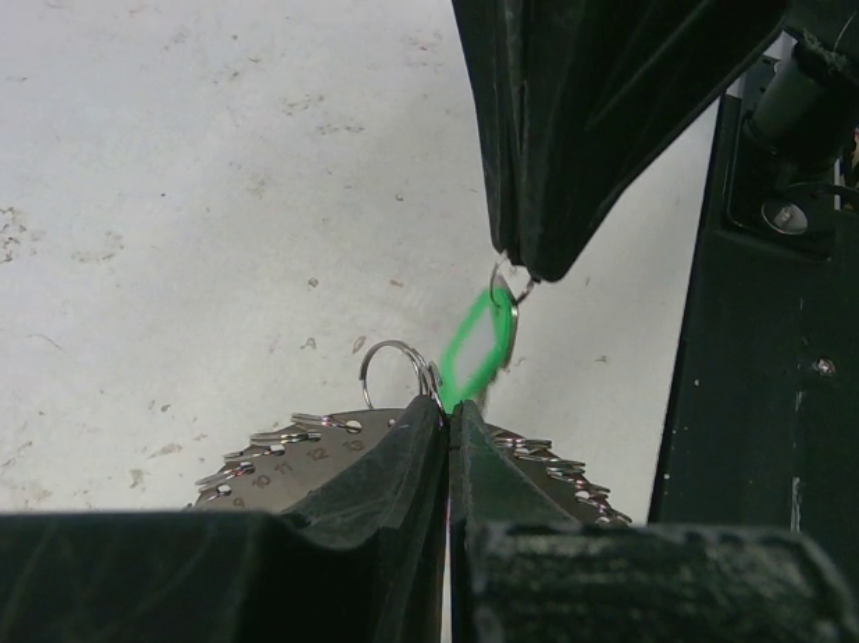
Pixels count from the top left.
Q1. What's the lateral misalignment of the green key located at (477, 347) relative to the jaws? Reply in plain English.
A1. The horizontal offset in the image from the tool tip to the green key located at (477, 347) is 0.7 cm right.

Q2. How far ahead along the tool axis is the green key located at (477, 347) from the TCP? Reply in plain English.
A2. To be level with the green key located at (477, 347), the gripper must still advance 1.6 cm.

